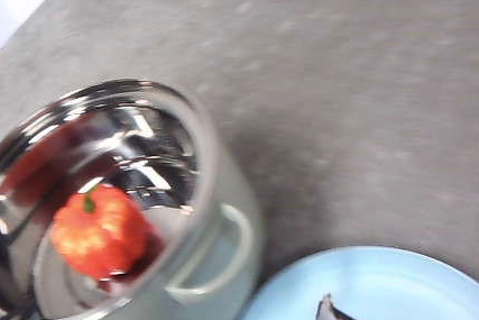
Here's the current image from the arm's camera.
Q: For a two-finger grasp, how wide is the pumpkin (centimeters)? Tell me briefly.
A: Best guess: 8.0 centimetres.
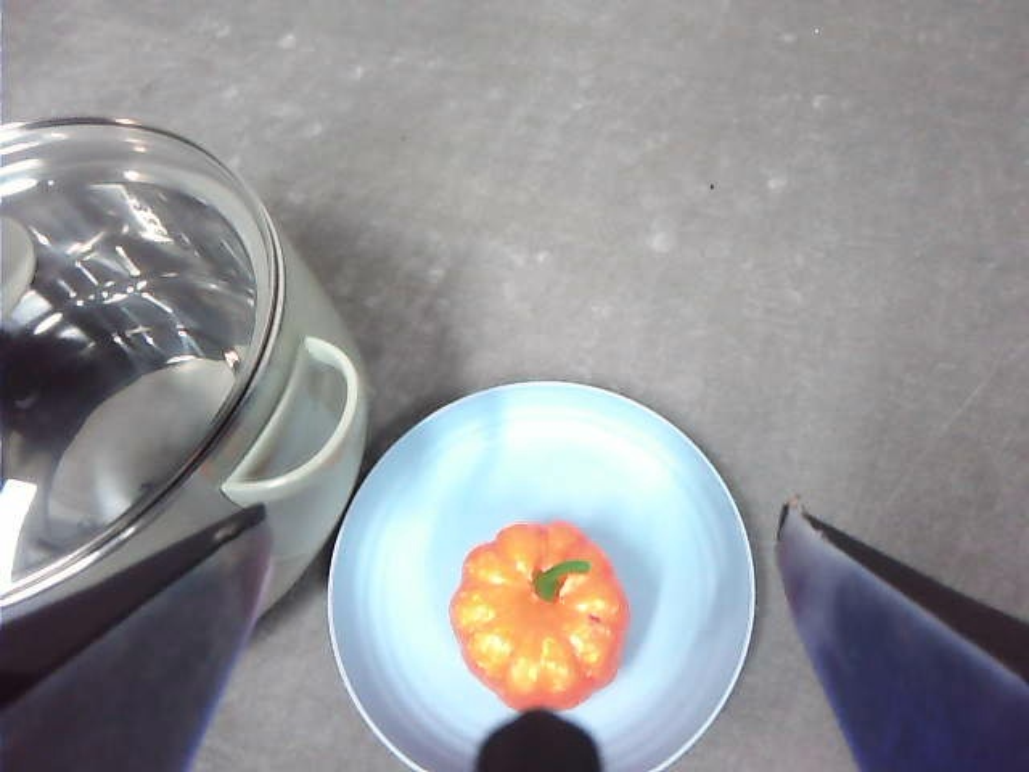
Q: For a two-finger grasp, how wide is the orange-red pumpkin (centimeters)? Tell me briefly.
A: Best guess: 7.1 centimetres.
